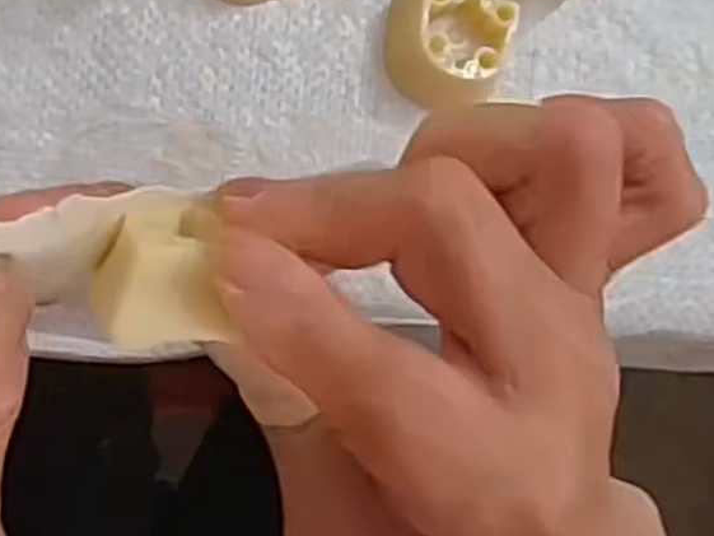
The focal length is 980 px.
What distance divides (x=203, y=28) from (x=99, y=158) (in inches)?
2.00

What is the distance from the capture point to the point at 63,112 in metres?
0.276

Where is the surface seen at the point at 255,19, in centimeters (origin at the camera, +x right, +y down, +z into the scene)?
(-3.2, -7.7, 29.3)

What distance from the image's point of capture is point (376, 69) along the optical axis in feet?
0.990

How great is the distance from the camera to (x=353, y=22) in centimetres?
30.1

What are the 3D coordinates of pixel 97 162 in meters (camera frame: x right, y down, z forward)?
(-0.077, -0.031, 0.279)

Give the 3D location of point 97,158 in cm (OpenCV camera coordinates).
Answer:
(-7.7, -3.2, 27.9)

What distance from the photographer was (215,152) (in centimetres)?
28.9

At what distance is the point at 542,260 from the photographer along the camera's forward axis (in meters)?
0.178

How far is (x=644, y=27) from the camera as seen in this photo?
32.9cm

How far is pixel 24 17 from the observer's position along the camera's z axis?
10.72 inches

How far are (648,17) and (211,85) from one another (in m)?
0.148

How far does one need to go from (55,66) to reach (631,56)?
0.185 meters

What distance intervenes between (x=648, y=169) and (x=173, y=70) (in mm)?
148

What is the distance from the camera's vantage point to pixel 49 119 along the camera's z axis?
0.275 m

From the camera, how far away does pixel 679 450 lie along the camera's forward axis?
110.9 cm
